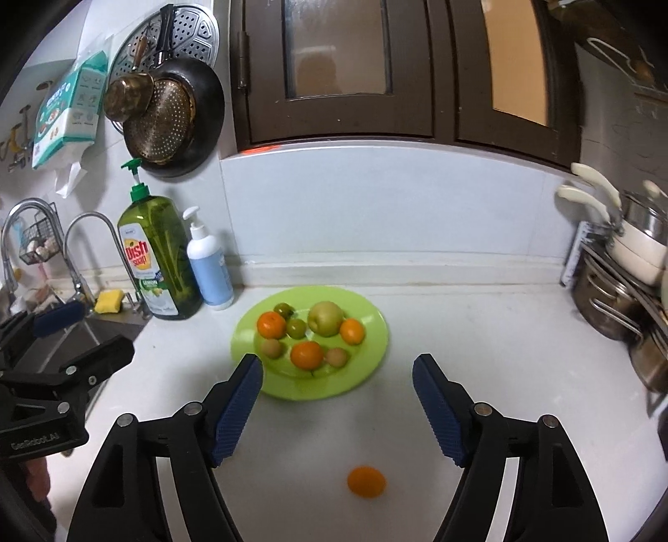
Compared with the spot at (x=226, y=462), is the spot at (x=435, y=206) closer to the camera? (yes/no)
no
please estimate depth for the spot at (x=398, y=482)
around 19.3 centimeters
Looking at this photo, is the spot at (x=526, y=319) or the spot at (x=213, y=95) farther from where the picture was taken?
the spot at (x=526, y=319)
